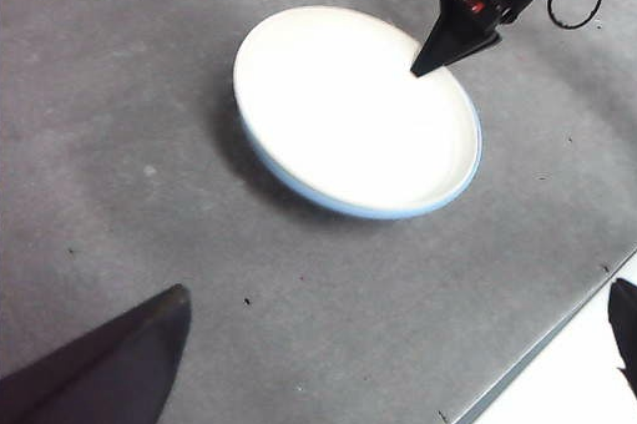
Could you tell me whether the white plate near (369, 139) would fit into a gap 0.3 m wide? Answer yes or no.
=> yes
